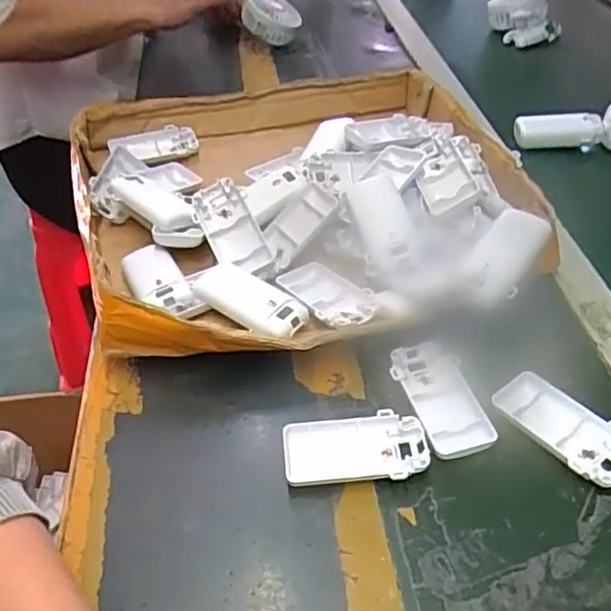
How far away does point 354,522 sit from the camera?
1.288 feet

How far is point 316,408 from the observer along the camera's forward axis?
0.454 metres

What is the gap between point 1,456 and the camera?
1.105 feet

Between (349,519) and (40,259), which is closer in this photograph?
(349,519)

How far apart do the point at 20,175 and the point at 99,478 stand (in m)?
0.748

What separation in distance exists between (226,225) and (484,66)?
63.0 centimetres

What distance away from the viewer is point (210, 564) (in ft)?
1.224

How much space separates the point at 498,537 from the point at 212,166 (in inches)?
19.47

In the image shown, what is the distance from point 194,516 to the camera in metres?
0.393

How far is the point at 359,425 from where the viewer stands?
43.6 centimetres

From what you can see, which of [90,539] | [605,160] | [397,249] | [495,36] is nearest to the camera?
[90,539]

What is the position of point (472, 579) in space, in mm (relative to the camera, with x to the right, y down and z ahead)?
(98, 161, 369)

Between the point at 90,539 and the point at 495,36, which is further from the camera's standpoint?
the point at 495,36

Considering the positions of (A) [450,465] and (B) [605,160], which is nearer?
(A) [450,465]

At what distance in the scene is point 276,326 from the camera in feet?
1.548

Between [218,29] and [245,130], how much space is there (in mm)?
229

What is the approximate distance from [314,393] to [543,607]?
0.202 metres

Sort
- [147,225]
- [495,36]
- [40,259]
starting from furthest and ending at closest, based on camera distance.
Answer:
[40,259], [495,36], [147,225]

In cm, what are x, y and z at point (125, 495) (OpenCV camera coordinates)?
(-11.6, 12.3, 40.7)

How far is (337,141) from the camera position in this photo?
0.608m

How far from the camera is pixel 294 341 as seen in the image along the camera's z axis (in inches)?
17.94

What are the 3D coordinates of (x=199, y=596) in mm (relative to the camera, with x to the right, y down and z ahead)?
(-61, 167, 360)

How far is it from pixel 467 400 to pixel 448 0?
973 millimetres
